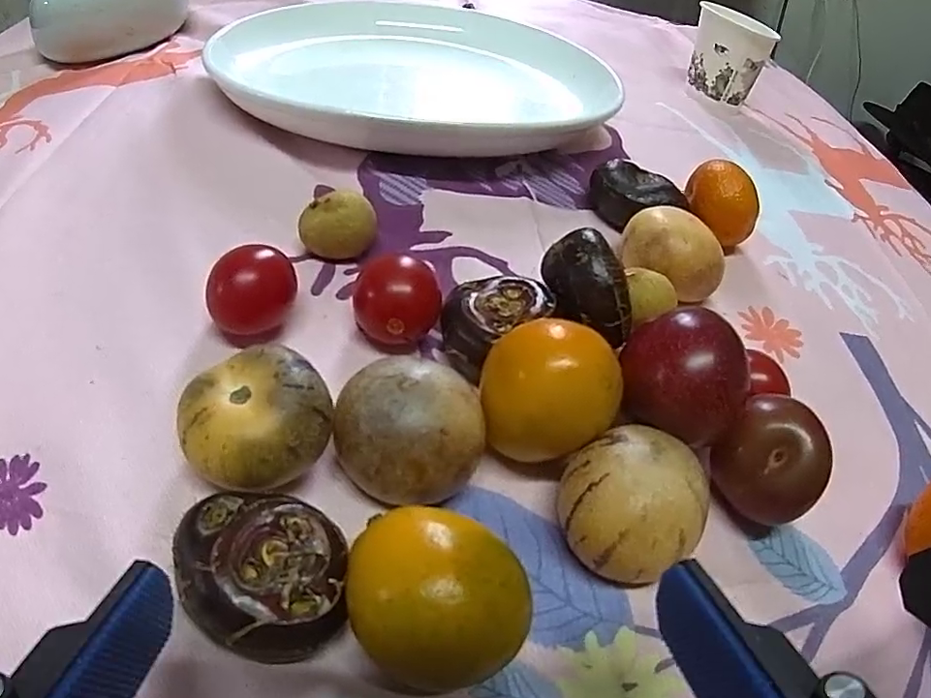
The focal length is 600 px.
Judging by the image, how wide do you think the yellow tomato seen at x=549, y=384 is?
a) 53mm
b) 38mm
b)
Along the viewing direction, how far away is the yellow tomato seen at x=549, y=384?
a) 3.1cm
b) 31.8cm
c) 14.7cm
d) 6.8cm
c)
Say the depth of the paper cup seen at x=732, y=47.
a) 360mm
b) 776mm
a)
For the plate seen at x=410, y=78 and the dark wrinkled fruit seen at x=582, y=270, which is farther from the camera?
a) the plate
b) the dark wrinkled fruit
a)
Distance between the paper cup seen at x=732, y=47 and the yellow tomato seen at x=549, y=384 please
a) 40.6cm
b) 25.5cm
a)
